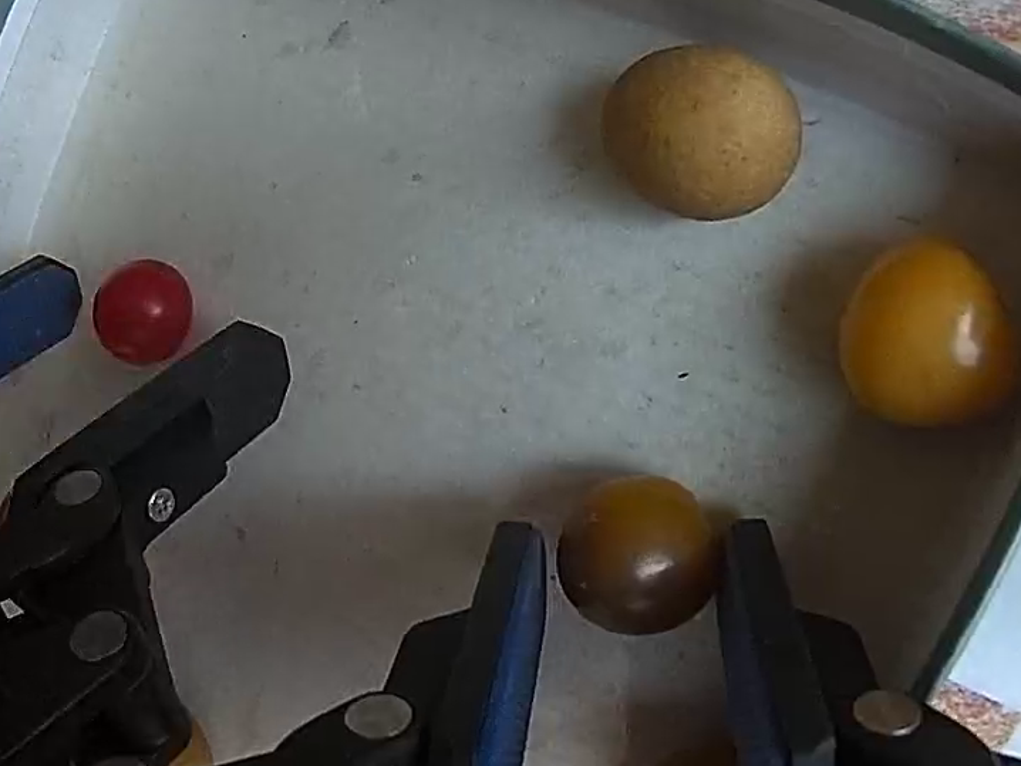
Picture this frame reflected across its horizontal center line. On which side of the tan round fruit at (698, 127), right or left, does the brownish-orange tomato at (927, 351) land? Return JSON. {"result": "right"}
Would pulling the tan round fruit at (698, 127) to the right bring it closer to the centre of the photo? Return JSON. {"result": "no"}
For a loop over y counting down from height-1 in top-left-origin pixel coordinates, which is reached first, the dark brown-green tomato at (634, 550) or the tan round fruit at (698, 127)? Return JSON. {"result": "the dark brown-green tomato"}
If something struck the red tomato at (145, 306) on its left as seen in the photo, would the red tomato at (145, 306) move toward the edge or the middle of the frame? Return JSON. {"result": "the middle"}
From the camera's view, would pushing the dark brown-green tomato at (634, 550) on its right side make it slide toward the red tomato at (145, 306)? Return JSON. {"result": "yes"}
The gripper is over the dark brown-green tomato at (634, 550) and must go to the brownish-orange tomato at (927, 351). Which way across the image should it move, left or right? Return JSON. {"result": "right"}
